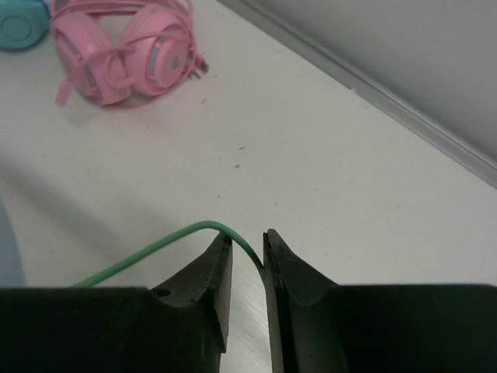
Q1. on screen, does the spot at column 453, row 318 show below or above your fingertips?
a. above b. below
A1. b. below

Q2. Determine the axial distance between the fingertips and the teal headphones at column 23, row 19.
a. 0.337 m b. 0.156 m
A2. a. 0.337 m

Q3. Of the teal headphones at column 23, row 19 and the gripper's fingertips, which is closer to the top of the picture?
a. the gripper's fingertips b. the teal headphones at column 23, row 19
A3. b. the teal headphones at column 23, row 19

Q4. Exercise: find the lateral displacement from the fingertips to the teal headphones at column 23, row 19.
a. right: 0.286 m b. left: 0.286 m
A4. b. left: 0.286 m

